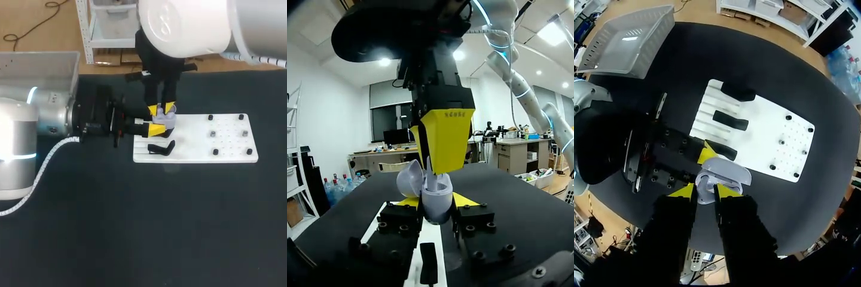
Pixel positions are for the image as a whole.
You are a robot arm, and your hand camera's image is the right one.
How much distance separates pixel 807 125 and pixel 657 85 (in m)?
0.384

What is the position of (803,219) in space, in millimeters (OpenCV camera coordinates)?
(295, 258, 297)

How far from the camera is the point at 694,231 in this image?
11.49 inches

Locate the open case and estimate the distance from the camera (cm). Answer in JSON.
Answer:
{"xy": [727, 173], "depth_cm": 11.2}

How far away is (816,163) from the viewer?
0.920 ft

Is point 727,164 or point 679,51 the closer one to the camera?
point 727,164

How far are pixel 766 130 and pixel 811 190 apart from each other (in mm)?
247

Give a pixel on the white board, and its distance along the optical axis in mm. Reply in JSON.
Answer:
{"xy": [766, 134], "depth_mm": 265}

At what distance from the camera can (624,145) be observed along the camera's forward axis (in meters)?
0.111

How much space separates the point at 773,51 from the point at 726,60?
0.142m

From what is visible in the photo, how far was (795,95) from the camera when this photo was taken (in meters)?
0.264

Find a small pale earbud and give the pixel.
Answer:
[704,190]

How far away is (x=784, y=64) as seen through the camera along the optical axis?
257 mm

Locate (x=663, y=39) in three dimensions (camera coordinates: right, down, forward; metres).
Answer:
(-0.144, -0.291, 0.238)

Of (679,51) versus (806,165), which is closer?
(679,51)

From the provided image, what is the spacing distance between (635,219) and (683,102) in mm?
388

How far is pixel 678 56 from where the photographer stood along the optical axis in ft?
0.824

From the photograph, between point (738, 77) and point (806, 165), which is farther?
point (806, 165)

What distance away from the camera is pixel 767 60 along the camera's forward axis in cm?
25.6

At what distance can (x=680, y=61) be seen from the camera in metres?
0.253
